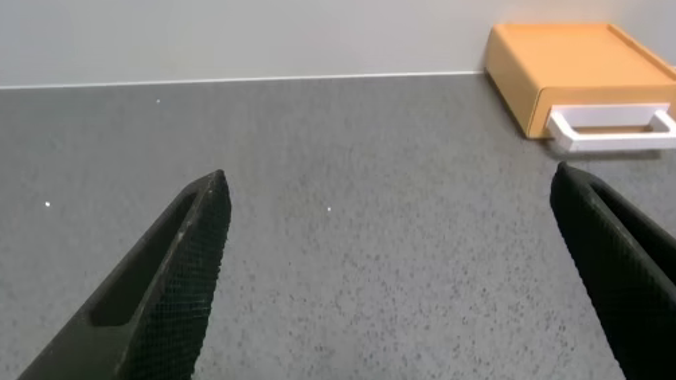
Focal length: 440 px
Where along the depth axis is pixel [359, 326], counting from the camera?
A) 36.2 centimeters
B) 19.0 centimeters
A) 36.2 centimeters

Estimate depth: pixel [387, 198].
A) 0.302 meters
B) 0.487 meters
B) 0.487 meters

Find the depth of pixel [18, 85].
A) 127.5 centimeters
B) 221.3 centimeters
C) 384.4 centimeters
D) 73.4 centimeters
D) 73.4 centimeters

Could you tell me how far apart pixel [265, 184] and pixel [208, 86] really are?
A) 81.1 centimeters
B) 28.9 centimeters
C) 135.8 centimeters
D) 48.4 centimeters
B) 28.9 centimeters

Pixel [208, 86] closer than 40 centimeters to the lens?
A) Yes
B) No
B) No

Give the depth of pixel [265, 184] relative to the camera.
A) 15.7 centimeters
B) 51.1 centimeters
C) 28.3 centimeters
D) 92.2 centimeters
B) 51.1 centimeters

